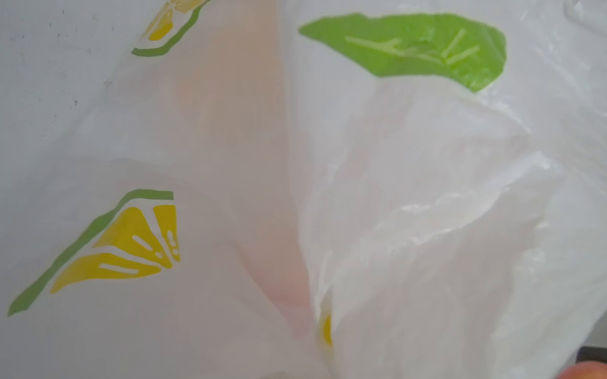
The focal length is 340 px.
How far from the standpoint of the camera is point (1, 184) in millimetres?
195

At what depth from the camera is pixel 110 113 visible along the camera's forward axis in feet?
0.73

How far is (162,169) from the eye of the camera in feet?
0.71

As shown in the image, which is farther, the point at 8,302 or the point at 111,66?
the point at 111,66

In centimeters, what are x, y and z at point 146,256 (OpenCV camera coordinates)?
(-8.5, 3.6, 19.4)

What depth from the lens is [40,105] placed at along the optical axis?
21.4cm

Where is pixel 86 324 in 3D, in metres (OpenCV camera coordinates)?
(-0.107, 0.064, 0.175)

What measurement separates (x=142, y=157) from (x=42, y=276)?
76 millimetres

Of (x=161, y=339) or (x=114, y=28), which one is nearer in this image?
(x=161, y=339)

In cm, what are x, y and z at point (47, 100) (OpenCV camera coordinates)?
(-14.2, -4.5, 21.7)

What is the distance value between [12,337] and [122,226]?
0.216ft

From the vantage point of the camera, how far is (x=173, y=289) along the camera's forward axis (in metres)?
0.19

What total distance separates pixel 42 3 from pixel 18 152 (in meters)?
0.09

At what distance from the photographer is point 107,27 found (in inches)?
9.49

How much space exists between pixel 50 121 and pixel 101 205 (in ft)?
0.18

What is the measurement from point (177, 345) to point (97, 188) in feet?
0.30

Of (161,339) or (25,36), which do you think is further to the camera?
(25,36)

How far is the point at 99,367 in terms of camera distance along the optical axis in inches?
6.64

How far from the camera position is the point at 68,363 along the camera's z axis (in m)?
0.17

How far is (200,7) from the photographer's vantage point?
263 mm
